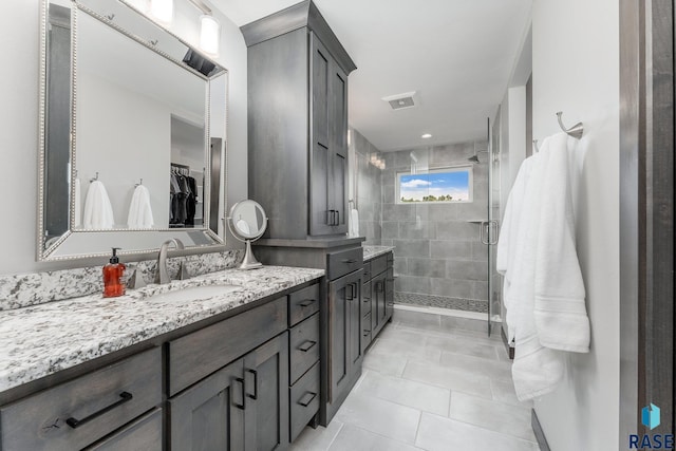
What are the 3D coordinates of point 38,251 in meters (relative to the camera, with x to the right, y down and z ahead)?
(-1.03, 0.09, 0.93)

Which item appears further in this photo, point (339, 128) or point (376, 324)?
point (376, 324)

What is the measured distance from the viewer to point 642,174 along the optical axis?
0.63 meters

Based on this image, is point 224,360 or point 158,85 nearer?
point 224,360

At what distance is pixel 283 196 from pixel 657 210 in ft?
5.01

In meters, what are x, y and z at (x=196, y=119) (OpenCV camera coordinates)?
(-0.78, -0.59, 1.50)

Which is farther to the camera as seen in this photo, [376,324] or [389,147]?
[389,147]

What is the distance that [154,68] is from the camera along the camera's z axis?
4.27 feet

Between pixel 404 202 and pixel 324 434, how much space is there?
11.2 feet

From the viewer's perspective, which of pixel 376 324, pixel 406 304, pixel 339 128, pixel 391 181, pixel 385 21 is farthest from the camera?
pixel 391 181

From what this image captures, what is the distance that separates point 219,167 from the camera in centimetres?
161

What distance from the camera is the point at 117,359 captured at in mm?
663

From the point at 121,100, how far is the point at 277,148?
78 centimetres

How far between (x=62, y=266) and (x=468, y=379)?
2537 mm

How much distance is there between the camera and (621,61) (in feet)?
2.28

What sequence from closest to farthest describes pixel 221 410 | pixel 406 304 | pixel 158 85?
pixel 221 410
pixel 158 85
pixel 406 304

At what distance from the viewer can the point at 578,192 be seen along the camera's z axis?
1.00 m

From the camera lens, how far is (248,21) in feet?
5.65

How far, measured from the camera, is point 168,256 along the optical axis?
4.40 feet

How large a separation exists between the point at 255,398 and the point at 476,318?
2765 mm

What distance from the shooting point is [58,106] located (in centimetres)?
97

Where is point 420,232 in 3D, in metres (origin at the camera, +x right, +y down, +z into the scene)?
(1.30, 0.12, 4.22)

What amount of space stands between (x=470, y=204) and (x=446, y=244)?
2.23 ft
